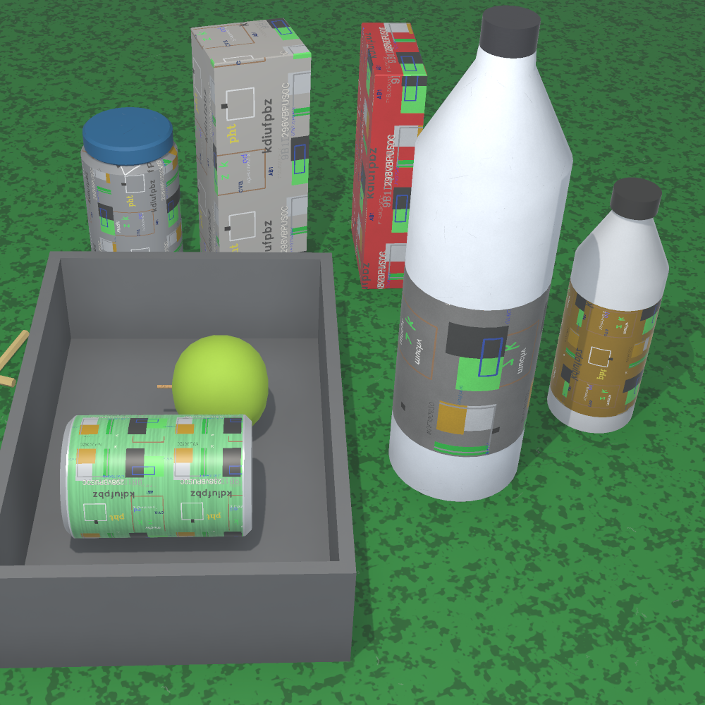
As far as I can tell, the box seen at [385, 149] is eight hundred seventy-eight millimetres from the camera.
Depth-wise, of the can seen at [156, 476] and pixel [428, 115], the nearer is the can seen at [156, 476].
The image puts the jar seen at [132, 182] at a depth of eight hundred sixty-six millimetres.
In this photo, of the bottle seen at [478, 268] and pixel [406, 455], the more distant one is pixel [406, 455].
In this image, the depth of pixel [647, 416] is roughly eight hundred fifty-one millimetres.
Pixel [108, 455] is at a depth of six hundred ninety-one millimetres.
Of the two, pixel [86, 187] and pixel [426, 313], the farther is pixel [86, 187].
